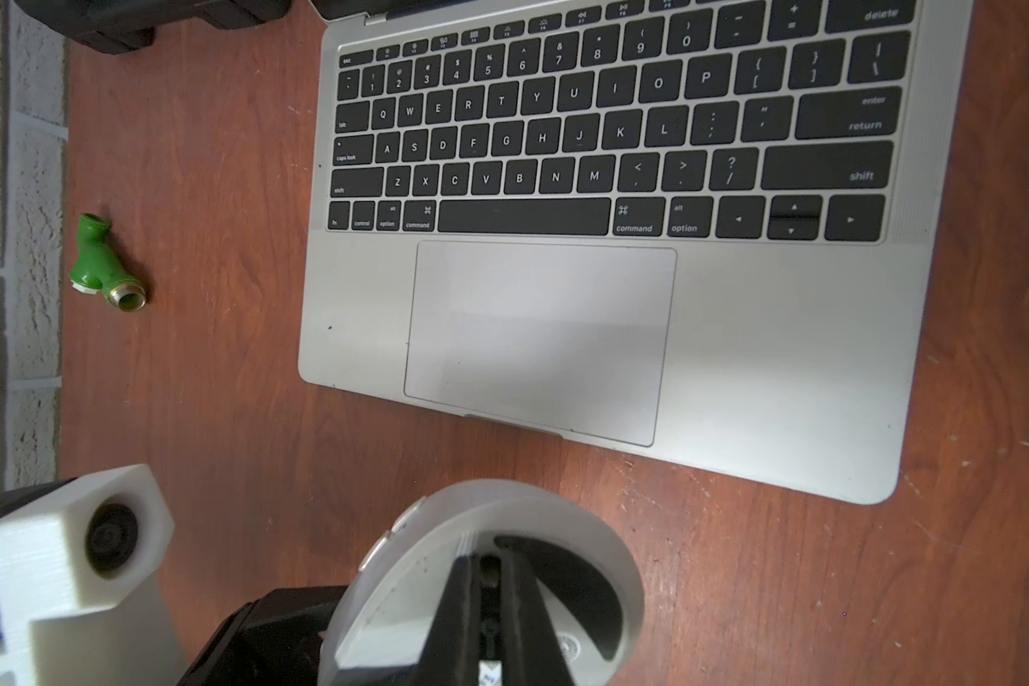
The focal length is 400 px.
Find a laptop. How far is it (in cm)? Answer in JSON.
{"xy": [629, 195], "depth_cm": 19.0}
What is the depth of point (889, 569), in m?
0.161
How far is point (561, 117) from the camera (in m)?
0.201
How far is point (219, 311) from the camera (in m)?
0.304
